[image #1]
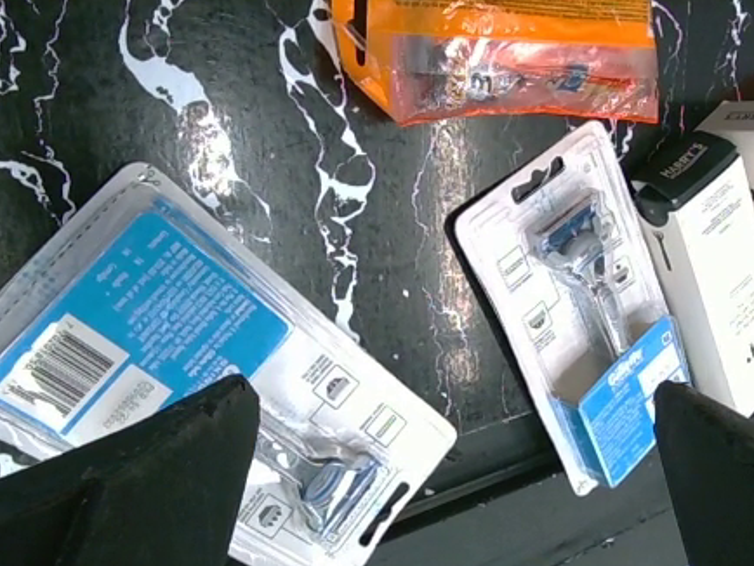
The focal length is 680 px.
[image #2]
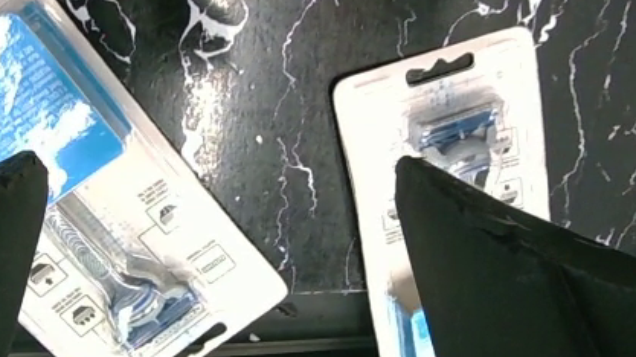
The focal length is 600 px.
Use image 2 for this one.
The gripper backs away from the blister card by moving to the right.
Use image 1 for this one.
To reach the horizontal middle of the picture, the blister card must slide left.
